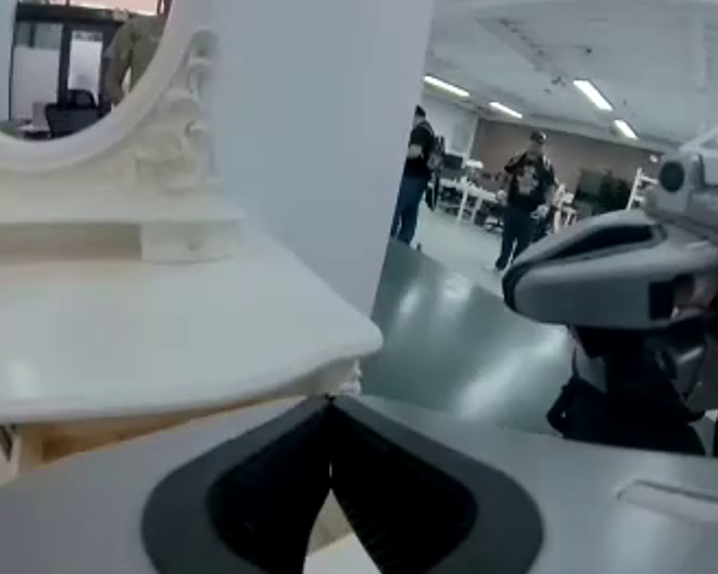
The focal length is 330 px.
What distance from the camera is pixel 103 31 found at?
382mm

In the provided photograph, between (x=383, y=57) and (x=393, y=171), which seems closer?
(x=383, y=57)

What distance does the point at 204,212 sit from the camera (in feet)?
1.77

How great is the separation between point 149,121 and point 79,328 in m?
0.39

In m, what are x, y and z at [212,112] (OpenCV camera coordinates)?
(-0.300, -0.356, 0.576)

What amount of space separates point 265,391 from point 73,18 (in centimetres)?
71.2

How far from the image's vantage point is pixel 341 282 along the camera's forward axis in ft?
3.33

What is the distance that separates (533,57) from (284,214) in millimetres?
4147

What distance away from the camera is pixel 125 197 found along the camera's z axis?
50.3 centimetres

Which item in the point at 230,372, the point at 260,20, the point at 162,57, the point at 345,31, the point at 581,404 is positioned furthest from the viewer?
the point at 581,404

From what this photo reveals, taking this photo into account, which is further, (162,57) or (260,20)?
(260,20)

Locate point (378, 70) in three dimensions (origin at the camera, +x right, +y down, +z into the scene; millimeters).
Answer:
(62, -567, 756)

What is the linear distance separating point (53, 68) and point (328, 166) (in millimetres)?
647

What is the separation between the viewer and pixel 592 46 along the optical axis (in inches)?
97.47

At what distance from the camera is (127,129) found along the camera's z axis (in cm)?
46.4

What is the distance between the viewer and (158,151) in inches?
20.20

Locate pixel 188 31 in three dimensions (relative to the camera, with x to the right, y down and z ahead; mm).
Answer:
(-304, -456, 438)

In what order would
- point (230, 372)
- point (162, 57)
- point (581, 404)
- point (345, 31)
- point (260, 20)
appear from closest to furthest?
point (230, 372), point (162, 57), point (260, 20), point (345, 31), point (581, 404)

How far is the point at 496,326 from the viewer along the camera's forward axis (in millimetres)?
2363

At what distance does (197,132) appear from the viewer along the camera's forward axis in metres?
0.55

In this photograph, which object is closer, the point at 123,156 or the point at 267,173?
the point at 123,156

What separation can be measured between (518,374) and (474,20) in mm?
3158

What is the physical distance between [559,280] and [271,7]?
0.75 m
